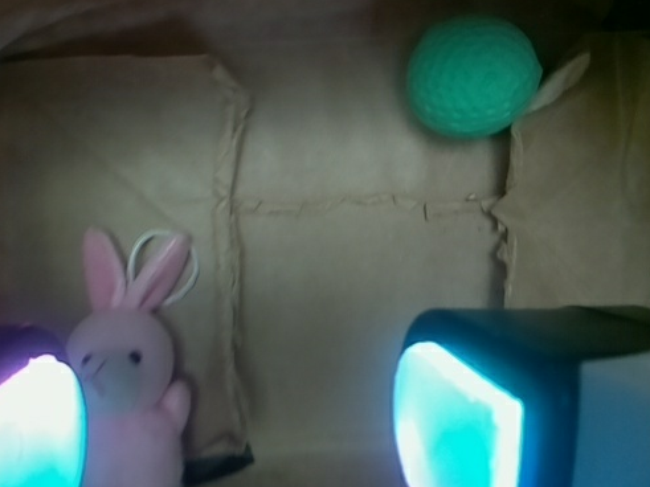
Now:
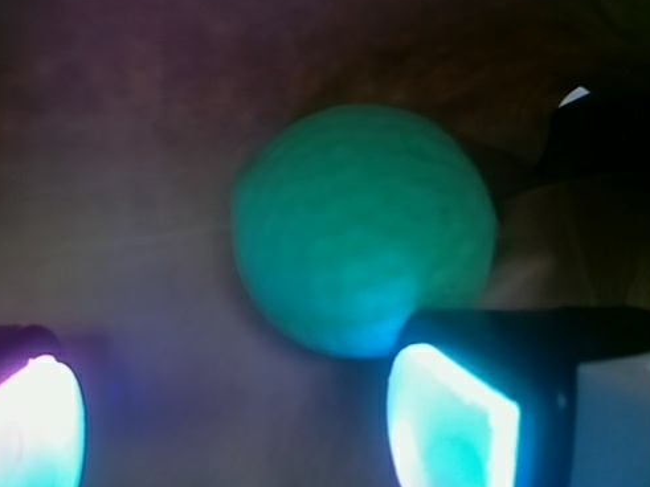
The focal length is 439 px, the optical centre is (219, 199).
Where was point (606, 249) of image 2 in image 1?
[634, 76]
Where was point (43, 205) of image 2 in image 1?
[329, 13]
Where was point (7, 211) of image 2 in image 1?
[311, 14]
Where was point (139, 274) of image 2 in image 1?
[373, 56]
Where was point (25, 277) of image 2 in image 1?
[314, 51]
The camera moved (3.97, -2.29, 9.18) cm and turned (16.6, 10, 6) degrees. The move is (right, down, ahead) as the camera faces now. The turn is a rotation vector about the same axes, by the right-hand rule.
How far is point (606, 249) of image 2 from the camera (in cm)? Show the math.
In image 1: (634, 76)
Lens distortion: too large to triangulate
Depth by eye ≈ 8.4 cm
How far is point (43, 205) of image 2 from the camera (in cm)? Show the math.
In image 1: (329, 13)
Lens distortion: small
Corrected for the turn = (329, 13) rotated by (-16.6, -10, -6) degrees = (233, 147)
Shift in x = 233 − 43 = 190 px
Pixels from centre = 233 − 219 = 14 px
Depth = (focal length × move right − pixels from centre × move ahead) / shift = (439 × 3.97 − 14 × 9.18) / 190 = (1742.83 − 128.52) / 190 = 1614.31 / 190 = 8.5 cm
